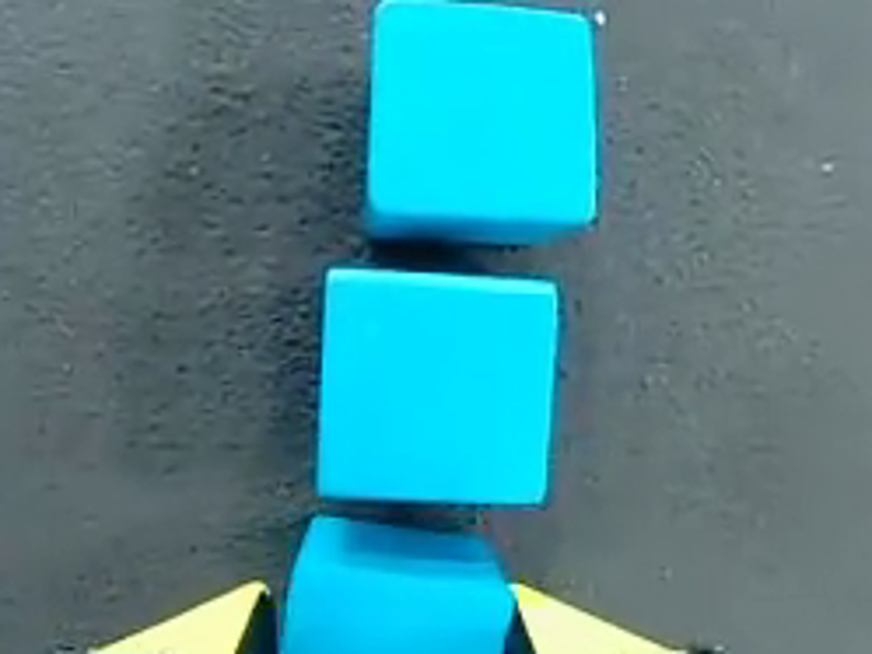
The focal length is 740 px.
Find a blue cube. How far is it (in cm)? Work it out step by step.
Position in the image: (485, 89)
Edge pixels: (372, 120), (597, 120)
Apparent span = 597 − 372 = 225 px
Actual span ≈ 3.0 cm
Distance from the camera = focal length × actual span / apparent span = 740 × 3.0 / 225 = 9.9 cm
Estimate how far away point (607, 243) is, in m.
0.124
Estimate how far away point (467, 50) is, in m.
0.093
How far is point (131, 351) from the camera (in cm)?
12.1
